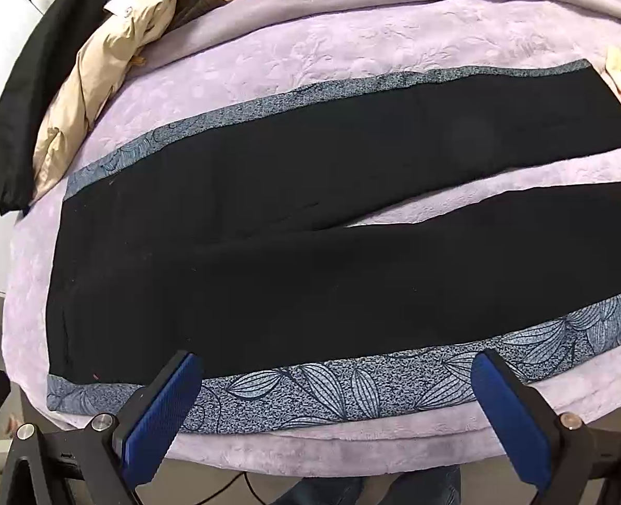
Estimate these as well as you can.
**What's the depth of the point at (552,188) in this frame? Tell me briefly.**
It's about 21.0 cm away.

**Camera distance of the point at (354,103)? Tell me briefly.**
Roughly 28.8 cm from the viewpoint.

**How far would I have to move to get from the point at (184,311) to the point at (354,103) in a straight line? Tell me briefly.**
I'd say 24.3 cm.

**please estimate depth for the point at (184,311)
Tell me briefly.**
Maybe 23.6 cm.

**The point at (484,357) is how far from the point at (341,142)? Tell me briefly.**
Roughly 22.4 cm.

